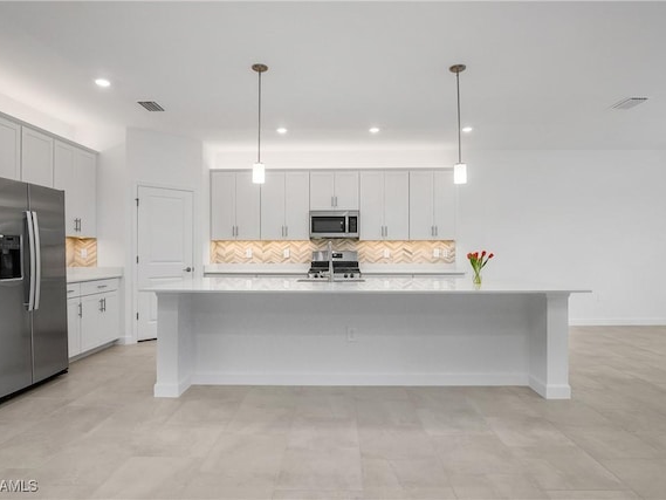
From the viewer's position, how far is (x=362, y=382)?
3421 millimetres

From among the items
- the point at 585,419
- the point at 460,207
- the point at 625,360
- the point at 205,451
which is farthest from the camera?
the point at 460,207

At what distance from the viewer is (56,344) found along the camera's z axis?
352 cm

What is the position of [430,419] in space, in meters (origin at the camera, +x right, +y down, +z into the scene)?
(0.68, 1.19, 2.73)

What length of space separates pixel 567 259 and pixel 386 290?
15.4ft

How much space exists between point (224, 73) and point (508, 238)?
16.0 feet

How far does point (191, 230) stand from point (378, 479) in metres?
4.45

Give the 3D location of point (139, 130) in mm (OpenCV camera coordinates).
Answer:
(-2526, -1561, 5070)

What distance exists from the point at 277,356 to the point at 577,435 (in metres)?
2.28

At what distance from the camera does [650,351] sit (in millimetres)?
4619

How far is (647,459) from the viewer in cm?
223

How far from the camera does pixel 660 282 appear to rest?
244 inches

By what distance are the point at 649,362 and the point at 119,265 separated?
20.5 ft

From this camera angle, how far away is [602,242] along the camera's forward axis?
6200 millimetres

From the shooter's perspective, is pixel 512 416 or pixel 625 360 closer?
pixel 512 416

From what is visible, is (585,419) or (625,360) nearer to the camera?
(585,419)

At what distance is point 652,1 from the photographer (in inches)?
97.3

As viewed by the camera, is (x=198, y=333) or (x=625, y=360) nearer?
(x=198, y=333)

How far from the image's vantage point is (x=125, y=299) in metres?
4.96

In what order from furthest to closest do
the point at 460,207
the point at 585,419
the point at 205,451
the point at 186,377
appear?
the point at 460,207 → the point at 186,377 → the point at 585,419 → the point at 205,451

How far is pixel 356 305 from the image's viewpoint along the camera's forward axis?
11.2 ft

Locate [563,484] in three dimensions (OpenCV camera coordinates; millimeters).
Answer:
(1171, 1189, 1979)

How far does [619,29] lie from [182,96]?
3.78 meters
